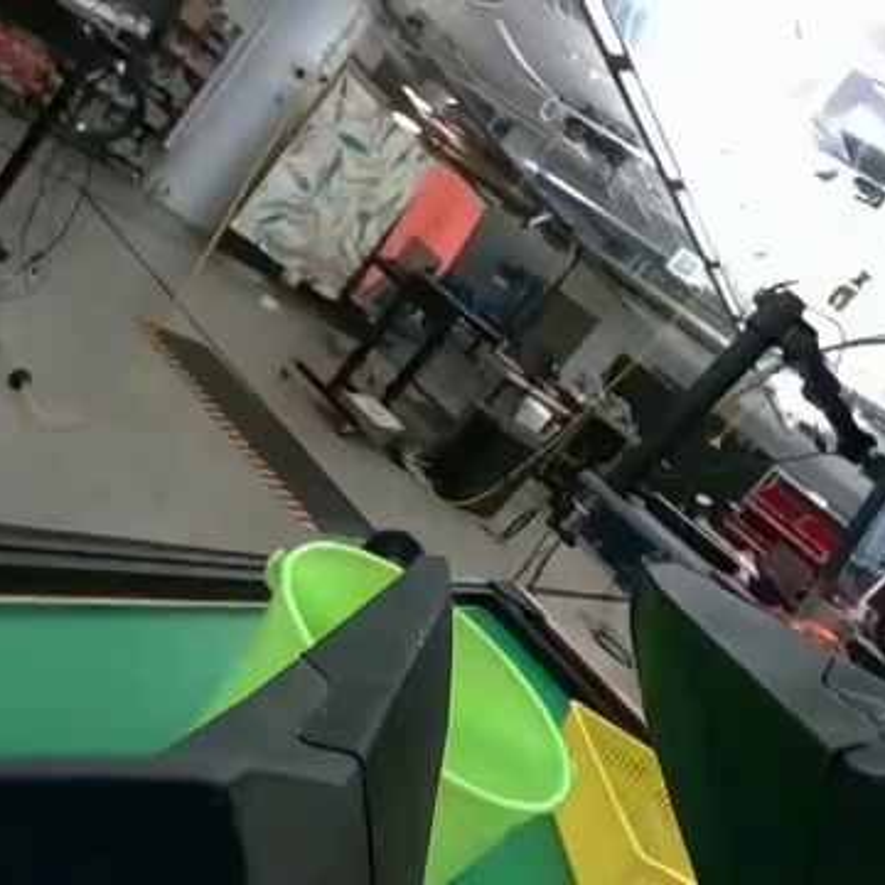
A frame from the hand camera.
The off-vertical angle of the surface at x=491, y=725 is 9 degrees.
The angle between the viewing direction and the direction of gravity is 78 degrees.
